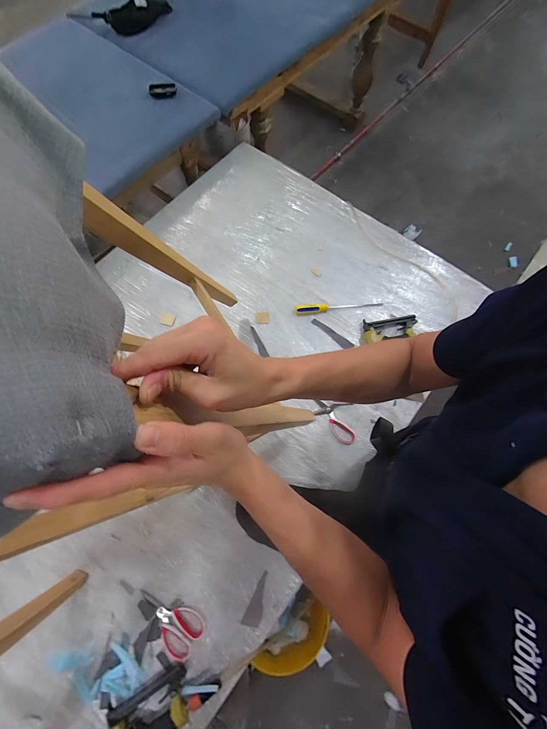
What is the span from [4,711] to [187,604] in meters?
0.430

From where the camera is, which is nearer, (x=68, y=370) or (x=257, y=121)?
(x=68, y=370)

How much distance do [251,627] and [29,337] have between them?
2.889 ft

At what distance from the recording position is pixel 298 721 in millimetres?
1152

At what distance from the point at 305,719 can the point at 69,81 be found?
9.565ft

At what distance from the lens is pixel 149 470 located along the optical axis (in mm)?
210

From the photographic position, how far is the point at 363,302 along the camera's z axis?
1027 millimetres

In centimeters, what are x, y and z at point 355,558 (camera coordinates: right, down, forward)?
(8.7, 20.5, 30.8)

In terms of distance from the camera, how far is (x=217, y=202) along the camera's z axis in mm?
1164

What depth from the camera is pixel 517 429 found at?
0.211 meters

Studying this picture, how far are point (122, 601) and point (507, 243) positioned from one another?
2629 mm

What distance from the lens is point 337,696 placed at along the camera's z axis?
1.166m

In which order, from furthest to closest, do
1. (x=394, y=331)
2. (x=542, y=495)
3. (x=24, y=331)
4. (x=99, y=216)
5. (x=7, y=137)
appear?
(x=394, y=331)
(x=99, y=216)
(x=7, y=137)
(x=542, y=495)
(x=24, y=331)

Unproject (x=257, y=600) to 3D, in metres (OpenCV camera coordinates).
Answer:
(-0.040, 0.607, 0.747)

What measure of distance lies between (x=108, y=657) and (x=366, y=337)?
1.077 meters

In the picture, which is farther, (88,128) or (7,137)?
(88,128)

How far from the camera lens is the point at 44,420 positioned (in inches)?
5.73

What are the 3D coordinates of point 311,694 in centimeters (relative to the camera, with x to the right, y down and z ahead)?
(15.5, 133.0, 117.2)

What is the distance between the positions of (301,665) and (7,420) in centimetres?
123.3

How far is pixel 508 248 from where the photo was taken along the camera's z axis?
1.902 m

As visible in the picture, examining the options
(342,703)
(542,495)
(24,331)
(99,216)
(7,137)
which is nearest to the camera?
(24,331)

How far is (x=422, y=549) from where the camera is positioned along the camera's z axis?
0.265m

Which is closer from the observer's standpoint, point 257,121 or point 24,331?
point 24,331
